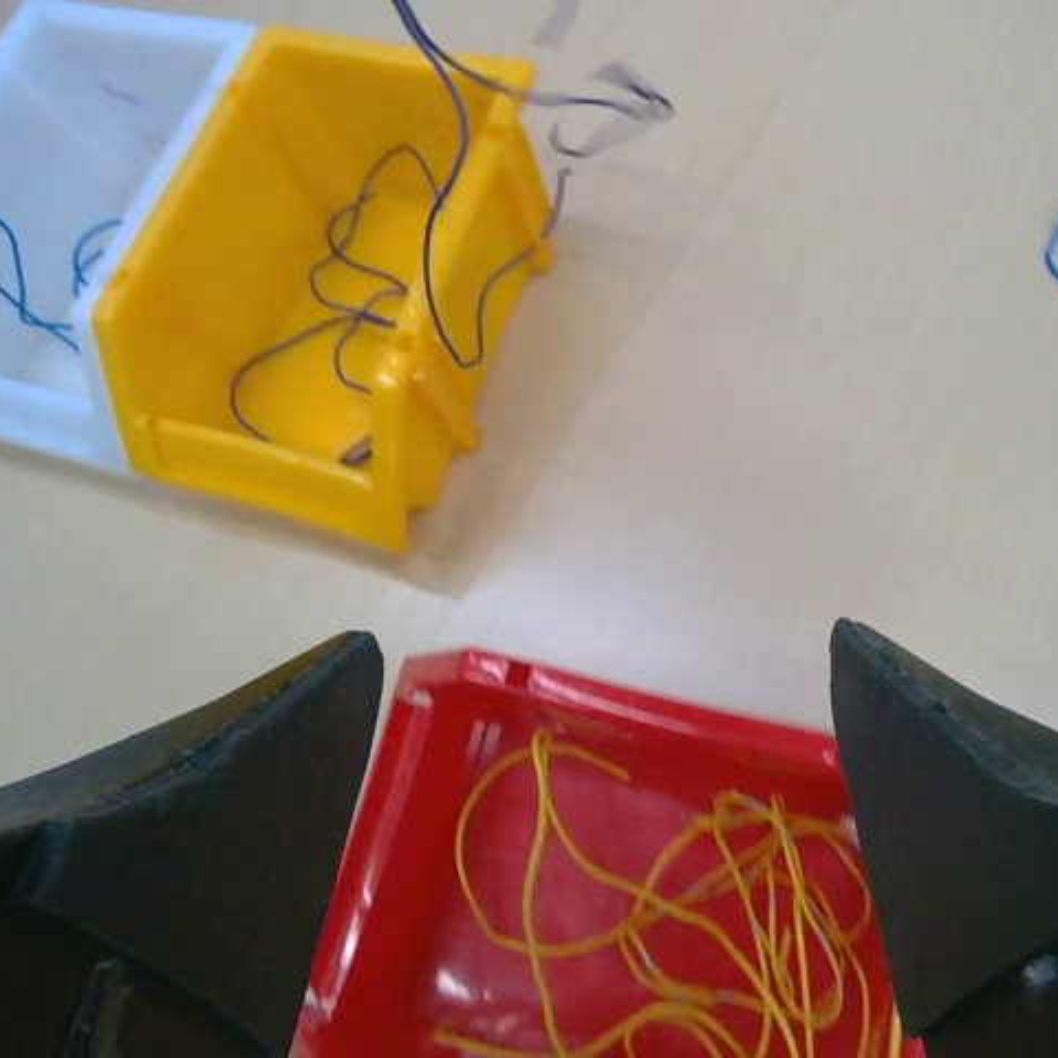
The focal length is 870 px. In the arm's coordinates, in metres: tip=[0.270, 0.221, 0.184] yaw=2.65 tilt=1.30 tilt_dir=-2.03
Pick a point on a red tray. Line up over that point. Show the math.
Red tray: at (404, 964)
Spot straight below the gripper: (669, 755)
Error right in the image ≈ -0.089 m
Error up in the image ≈ -0.054 m
Image right, in the arm's axes = (cos(yaw), sin(yaw)) = (cos(2.65), sin(2.65)) = (-0.882, 0.472)
Image up, in the arm's axes = (-sin(yaw), cos(yaw)) = (-0.472, -0.882)
Move = error right · image right + error up · image up = -0.089 · (-0.882, 0.472) + (-0.054) · (-0.472, -0.882) = (0.104, 0.006) m
New position = tip + move = (0.270, 0.221) + (0.104, 0.006) = (0.374, 0.227) m
Distance to move = √(0.104² + 0.006²) = 0.104 m
Lined up before moving (within 0.02 m)? 0.104 ≥ 0.02, so no
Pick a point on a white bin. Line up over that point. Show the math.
White bin: at (67, 133)
Spot straight below the gripper: (669, 755)
Error right in the image ≈ -0.254 m
Error up in the image ≈ 0.273 m
Image right, in the arm's axes = (cos(yaw), sin(yaw)) = (cos(2.65), sin(2.65)) = (-0.882, 0.472)
Image up, in the arm's axes = (-sin(yaw), cos(yaw)) = (-0.472, -0.882)
Move = error right · image right + error up · image up = -0.254 · (-0.882, 0.472) + 0.273 · (-0.472, -0.882) = (0.095, -0.361) m
New position = tip + move = (0.270, 0.221) + (0.095, -0.361) = (0.365, -0.140) m
Distance to move = √(0.095² + (-0.361)²) = 0.373 m
Lined up before moving (within 0.02 m)? 0.373 ≥ 0.02, so no
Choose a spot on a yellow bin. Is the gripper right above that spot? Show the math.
Yellow bin: at (210, 287)
Spot straight below the gripper: (669, 755)
Error right in the image ≈ -0.173 m
Error up in the image ≈ 0.183 m
Image right, in the arm's axes = (cos(yaw), sin(yaw)) = (cos(2.65), sin(2.65)) = (-0.882, 0.472)
Image up, in the arm's axes = (-sin(yaw), cos(yaw)) = (-0.472, -0.882)
Move = error right · image right + error up · image up = -0.173 · (-0.882, 0.472) + 0.183 · (-0.472, -0.882) = (0.066, -0.243) m
New position = tip + move = (0.270, 0.221) + (0.066, -0.243) = (0.336, -0.022) m
Distance to move = √(0.066² + (-0.243)²) = 0.252 m
Lined up (within 0.02 m)? 0.252 ≥ 0.02, so no
